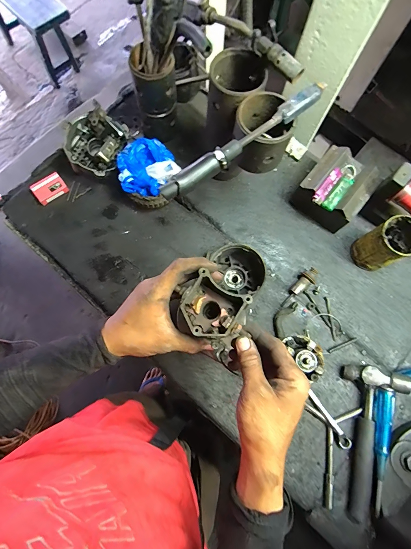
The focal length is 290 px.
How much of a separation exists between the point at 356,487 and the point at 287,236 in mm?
472

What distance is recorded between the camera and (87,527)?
0.779 ft

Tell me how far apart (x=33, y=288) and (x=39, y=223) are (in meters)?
0.95

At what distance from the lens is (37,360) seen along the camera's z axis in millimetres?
335

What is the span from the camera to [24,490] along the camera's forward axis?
0.24m

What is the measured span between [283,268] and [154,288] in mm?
354

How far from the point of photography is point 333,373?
1.841 ft

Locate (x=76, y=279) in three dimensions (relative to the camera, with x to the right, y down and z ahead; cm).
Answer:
(-26.9, 1.0, 60.7)

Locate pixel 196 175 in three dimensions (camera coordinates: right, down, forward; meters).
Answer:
(-0.012, -0.132, 0.387)

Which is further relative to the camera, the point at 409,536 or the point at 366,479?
the point at 366,479

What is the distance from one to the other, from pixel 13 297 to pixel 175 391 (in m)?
0.93

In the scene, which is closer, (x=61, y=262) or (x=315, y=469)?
(x=315, y=469)

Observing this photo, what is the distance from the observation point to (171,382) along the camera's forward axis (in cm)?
130.0

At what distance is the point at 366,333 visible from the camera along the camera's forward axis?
1.900 ft

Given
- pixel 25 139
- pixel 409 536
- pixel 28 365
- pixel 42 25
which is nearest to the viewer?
pixel 28 365

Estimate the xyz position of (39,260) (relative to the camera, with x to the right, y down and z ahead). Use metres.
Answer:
(-0.829, -0.072, 1.443)

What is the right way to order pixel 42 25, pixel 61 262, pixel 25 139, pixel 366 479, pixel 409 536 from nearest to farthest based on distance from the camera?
1. pixel 409 536
2. pixel 366 479
3. pixel 61 262
4. pixel 42 25
5. pixel 25 139

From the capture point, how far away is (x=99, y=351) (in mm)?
337

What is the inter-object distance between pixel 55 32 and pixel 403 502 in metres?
2.62

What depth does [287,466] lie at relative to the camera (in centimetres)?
51.1

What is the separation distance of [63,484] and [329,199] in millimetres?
576

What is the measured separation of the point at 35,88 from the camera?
2171mm

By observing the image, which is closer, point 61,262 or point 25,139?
point 61,262
